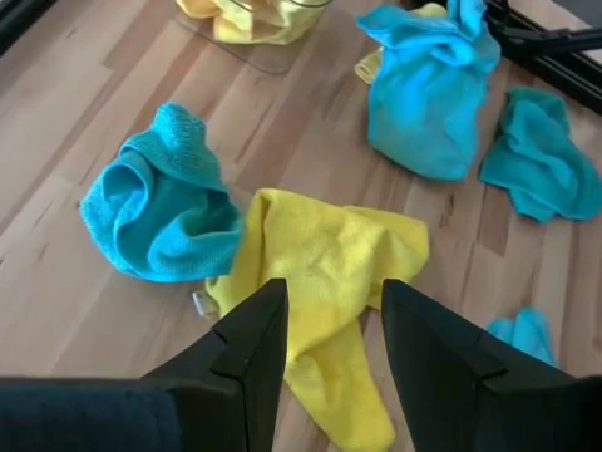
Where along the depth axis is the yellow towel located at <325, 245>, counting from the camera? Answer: 34.4cm
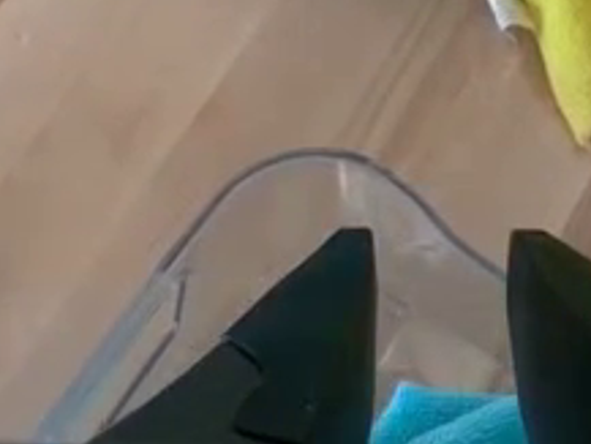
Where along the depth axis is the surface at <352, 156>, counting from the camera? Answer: 32.1cm
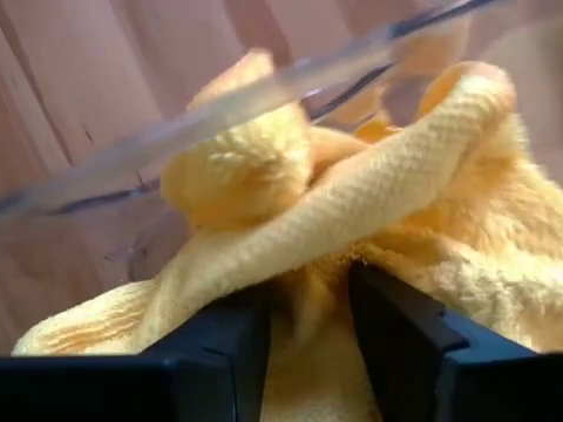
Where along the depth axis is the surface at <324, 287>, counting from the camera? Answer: 9.9cm
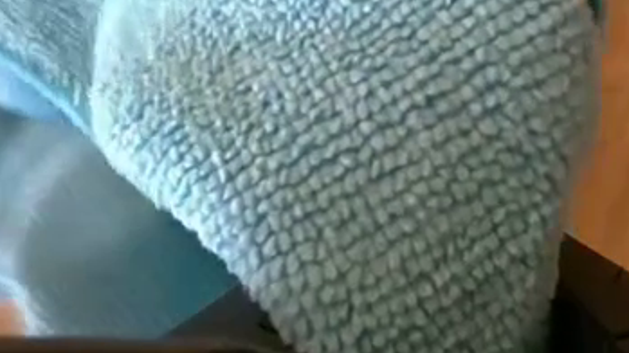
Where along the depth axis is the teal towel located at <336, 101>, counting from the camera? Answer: 6.8cm
